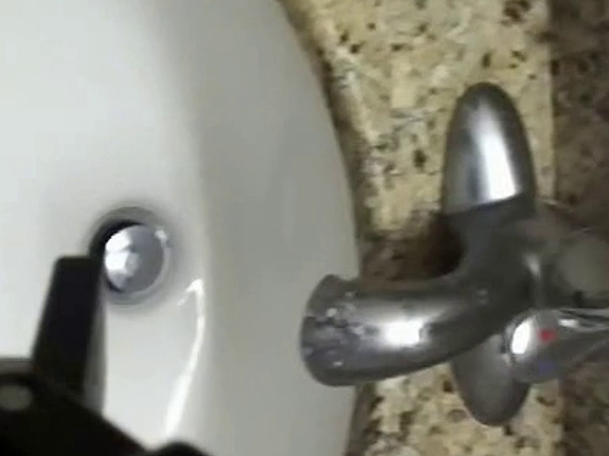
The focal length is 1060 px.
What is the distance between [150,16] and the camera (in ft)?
1.75

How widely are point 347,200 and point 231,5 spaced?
0.339ft

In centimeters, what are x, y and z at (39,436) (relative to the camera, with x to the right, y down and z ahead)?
(-2.7, 2.1, 10.7)

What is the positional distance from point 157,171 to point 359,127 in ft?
0.48

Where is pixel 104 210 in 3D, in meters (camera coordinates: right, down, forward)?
(-0.106, -0.009, 0.551)

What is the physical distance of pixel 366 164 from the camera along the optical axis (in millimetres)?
464

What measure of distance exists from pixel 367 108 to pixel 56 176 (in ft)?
0.57

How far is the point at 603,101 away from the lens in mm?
485

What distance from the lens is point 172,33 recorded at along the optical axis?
21.15 inches

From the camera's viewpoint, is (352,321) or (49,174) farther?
(49,174)

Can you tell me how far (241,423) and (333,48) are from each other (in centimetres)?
21.9

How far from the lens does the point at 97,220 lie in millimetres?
549

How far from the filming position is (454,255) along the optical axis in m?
0.49

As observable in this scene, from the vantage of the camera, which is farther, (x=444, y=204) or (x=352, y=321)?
(x=444, y=204)

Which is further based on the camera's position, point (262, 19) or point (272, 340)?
point (272, 340)

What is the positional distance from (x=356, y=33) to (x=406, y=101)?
0.130 ft

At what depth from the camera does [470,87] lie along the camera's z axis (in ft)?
1.59

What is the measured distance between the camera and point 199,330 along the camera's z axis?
0.59 meters

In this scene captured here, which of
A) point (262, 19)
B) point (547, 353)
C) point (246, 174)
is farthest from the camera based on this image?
point (246, 174)

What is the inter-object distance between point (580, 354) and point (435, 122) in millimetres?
148

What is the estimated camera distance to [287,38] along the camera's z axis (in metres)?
0.46

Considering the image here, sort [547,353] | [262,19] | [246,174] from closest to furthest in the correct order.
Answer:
[547,353], [262,19], [246,174]

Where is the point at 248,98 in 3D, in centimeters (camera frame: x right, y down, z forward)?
(-2.8, -6.5, 52.3)
